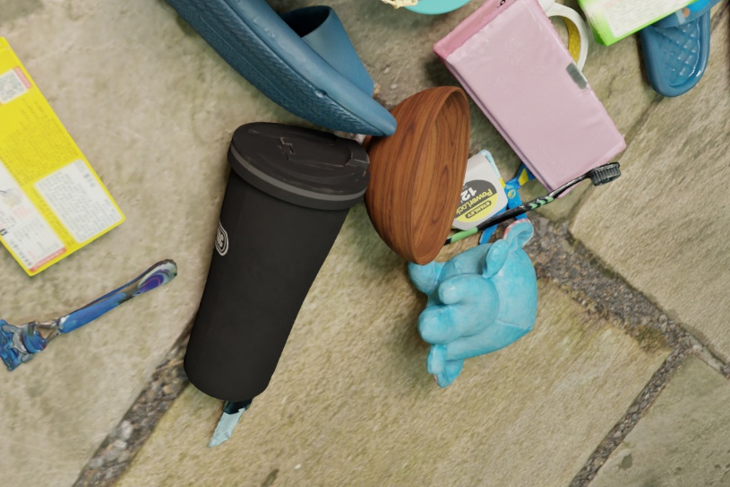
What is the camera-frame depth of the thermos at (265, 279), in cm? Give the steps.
Edge pixels: (307, 127), (247, 402)
Actual size across the view ~ 21.9 cm
Apparent size = sqrt((307 - 247)**2 + (402 - 127)**2) = 281 px
Focal length ~ 820 px
Depth = focal length * actual size / apparent size = 820 * 21.9 / 281 = 63.9 cm
